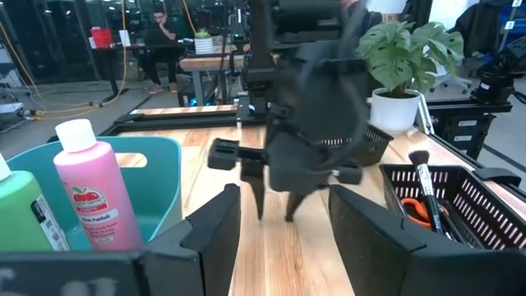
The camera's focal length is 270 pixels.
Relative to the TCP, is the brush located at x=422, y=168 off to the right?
yes

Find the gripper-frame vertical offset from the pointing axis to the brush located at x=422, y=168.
0.085 m down

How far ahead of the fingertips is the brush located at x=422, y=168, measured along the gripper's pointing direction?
approximately 0.224 m

